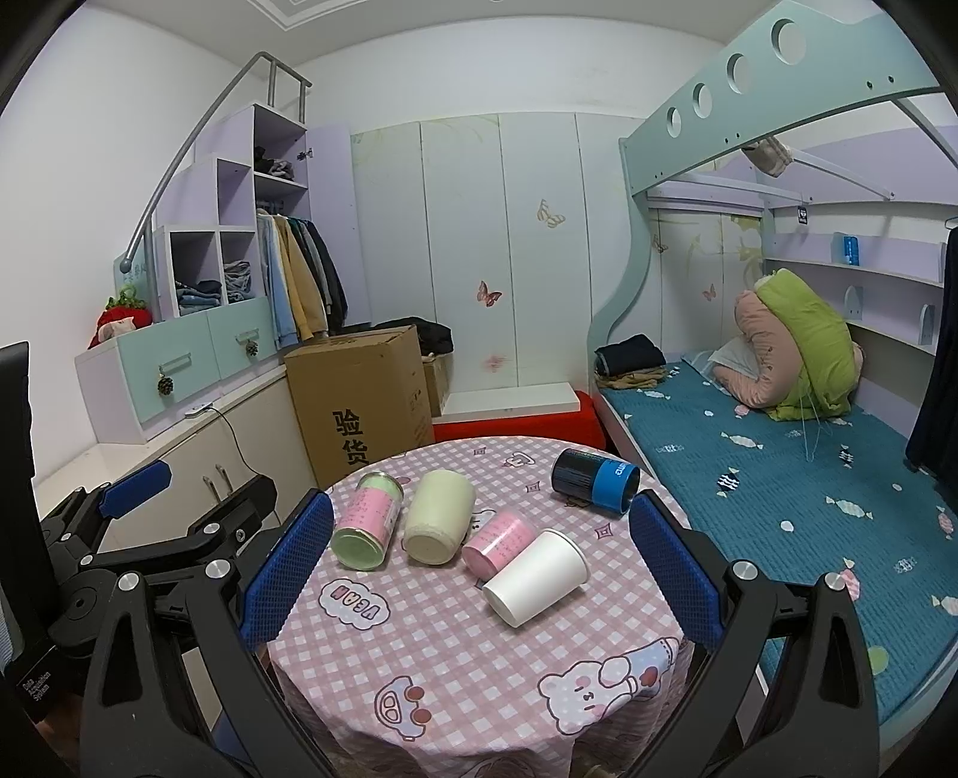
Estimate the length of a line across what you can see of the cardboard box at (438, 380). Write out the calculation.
Real size ≈ 23.7 cm
Endpoints: (436, 356), (442, 407)
Size in pixels = √((442 − 436)² + (407 − 356)²) = 51 px
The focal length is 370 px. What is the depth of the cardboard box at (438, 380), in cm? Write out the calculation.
Depth = focal length × real size ÷ size in pixels = 370 × 23.7 ÷ 51 = 171.9 cm
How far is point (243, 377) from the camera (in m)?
1.132
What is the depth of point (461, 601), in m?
0.345
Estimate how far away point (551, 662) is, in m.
0.258
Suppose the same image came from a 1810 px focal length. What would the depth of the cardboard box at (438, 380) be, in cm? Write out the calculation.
Depth = focal length × real size ÷ size in pixels = 1810 × 23.7 ÷ 51 = 841.1 cm
